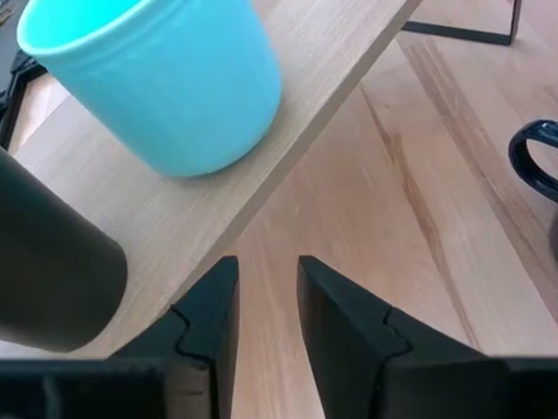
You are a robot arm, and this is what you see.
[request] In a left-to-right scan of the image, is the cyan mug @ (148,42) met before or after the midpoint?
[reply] before
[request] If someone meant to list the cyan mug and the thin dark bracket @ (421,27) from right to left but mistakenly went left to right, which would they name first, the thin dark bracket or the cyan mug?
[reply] the cyan mug
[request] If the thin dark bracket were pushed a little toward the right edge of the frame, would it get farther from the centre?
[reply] yes
